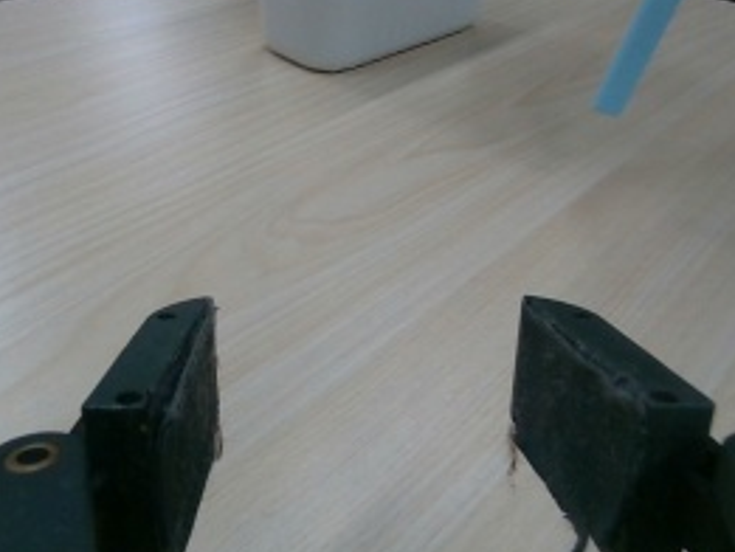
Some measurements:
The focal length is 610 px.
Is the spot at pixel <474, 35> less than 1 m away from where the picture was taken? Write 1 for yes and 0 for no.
1
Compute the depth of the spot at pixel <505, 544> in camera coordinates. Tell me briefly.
Close to 0.148 m.
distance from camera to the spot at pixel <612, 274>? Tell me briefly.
Depth: 0.232 m.
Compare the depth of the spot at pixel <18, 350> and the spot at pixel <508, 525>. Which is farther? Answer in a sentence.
The spot at pixel <18, 350> is further away.
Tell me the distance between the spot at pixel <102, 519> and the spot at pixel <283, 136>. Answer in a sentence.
I get 0.242 m.
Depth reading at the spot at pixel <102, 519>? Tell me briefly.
Looks like 0.068 m.
